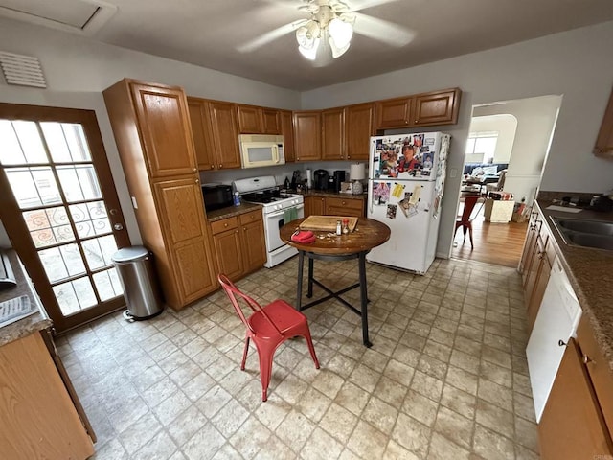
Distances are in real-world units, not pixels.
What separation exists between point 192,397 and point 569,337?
2175mm

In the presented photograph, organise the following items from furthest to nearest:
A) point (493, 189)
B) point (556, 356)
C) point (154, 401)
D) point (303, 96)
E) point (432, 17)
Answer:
point (493, 189) > point (303, 96) > point (432, 17) > point (154, 401) > point (556, 356)

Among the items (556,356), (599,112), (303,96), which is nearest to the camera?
(556,356)

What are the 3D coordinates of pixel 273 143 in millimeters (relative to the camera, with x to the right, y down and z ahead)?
(-481, -1262, 3525)

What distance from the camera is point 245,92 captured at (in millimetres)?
3475

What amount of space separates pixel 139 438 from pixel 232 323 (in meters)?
1.02

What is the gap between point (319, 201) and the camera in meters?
3.83

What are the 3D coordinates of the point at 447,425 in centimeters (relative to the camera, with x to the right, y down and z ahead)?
(82, 114, 141)

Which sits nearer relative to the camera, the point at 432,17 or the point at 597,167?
the point at 432,17

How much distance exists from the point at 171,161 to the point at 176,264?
1.00 m

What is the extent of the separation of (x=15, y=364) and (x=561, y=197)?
4409mm

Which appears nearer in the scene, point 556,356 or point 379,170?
point 556,356

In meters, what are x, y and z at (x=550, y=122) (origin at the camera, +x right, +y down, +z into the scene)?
(5.00, -2.21, 4.96)

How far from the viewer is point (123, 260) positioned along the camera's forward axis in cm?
225

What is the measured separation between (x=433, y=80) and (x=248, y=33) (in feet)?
7.56

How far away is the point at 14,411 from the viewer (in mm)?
1042

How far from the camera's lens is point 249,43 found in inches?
92.1

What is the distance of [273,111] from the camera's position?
11.6ft

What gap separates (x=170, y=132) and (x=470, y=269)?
12.5 feet

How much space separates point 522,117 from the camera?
5.10m

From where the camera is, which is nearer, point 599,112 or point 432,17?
point 432,17

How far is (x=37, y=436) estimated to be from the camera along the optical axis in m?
1.12

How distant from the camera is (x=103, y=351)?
207 cm
